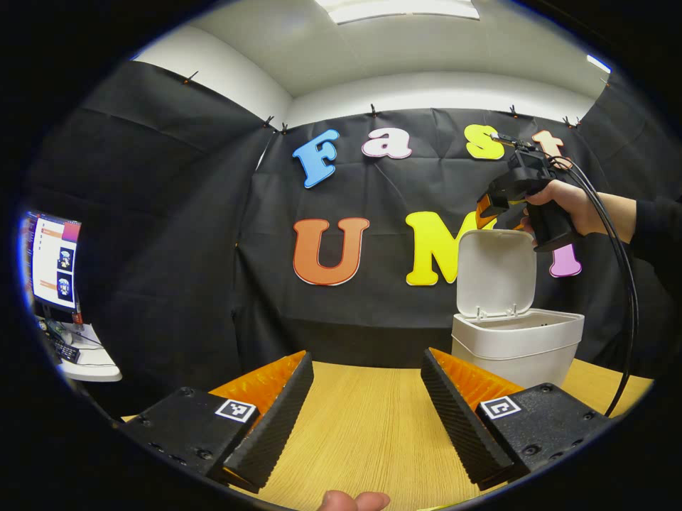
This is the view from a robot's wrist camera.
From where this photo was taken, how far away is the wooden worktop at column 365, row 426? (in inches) That's 13in.
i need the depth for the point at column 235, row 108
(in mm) 803mm, roughly.
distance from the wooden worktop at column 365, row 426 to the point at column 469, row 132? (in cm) Estimated: 124cm.
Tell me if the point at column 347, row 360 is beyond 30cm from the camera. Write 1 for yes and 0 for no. 1
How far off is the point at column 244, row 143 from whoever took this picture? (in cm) The point at column 244, row 143 sits about 89cm away.
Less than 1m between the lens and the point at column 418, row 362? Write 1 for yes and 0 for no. 1
